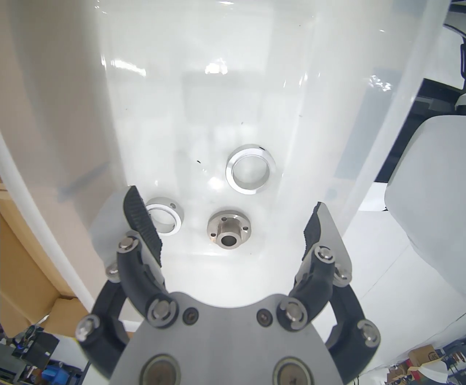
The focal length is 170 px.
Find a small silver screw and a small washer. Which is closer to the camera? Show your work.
Small silver screw: pixel (293, 313), depth ≈ 5.6 cm
Small washer: pixel (162, 203), depth ≈ 19.8 cm
Compare the depths: 5.6 < 19.8
Closer to the camera: small silver screw
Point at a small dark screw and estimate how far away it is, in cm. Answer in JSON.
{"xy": [264, 317], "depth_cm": 5.8}
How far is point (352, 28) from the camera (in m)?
0.124
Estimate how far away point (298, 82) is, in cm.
14.5
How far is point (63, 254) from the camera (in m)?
0.122
